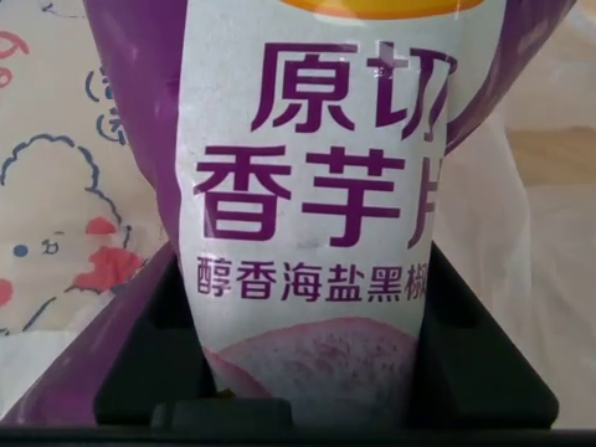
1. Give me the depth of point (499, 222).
around 19.1 centimeters
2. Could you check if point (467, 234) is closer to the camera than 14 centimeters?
no
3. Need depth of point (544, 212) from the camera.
around 19.5 centimeters
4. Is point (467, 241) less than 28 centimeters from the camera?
yes
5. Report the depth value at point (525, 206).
around 19.4 centimeters
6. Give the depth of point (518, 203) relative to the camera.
around 19.4 centimeters
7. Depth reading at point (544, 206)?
around 19.8 centimeters
